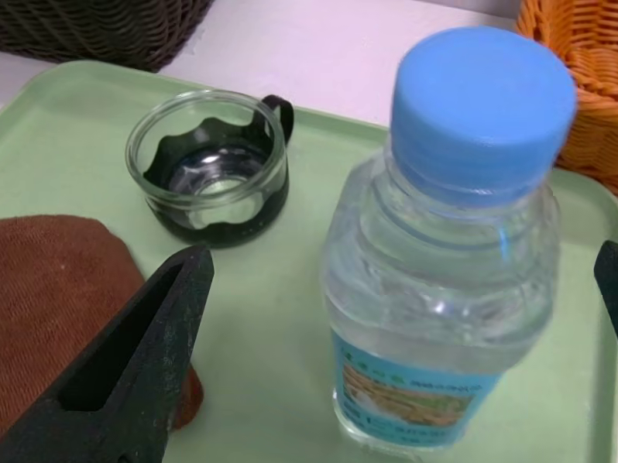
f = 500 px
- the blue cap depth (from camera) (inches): 3.4
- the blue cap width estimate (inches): 1.2
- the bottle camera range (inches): 4.3
